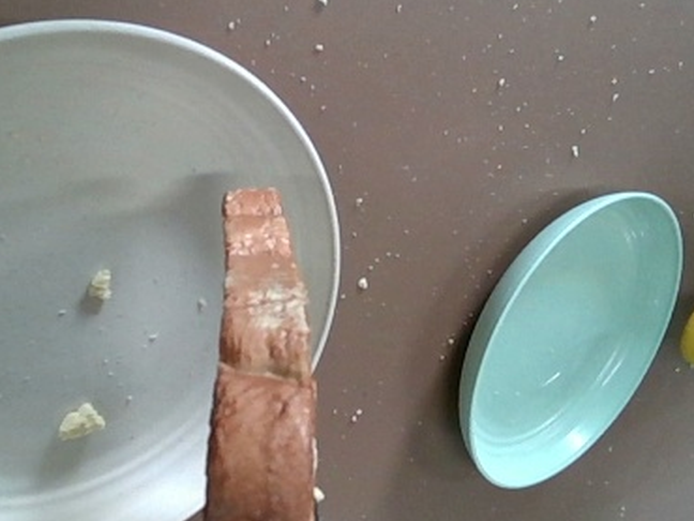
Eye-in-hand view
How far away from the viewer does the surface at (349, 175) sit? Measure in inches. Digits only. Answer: 13
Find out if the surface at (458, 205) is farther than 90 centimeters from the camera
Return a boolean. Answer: false
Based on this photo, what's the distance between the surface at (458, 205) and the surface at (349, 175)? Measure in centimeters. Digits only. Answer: 8
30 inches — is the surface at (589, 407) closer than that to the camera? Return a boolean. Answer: true
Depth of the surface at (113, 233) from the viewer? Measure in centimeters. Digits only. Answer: 25
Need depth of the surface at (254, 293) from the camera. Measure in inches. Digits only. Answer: 6
